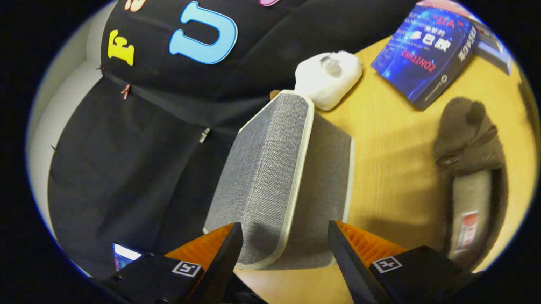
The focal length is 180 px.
[request] Point column 273, row 58 to the grey fabric storage box seen at column 281, row 180, how far (inches)?
[reply] 25 inches
[request] What's the range from the camera to the white fluffy shoe seen at column 328, row 79 (inches)?
[reply] 14 inches
[request] What's the distance to point column 283, row 57 from the camera position (inches)?
[reply] 24 inches
[request] Estimate how far from the lens point column 312, row 35 is. (in inches)
[reply] 19 inches
[request] distance camera point column 380, row 230
(in inches)
[reply] 7 inches
[request] How far from the white fluffy shoe seen at column 328, row 79 is point column 251, row 47 (inches)?
[reply] 17 inches
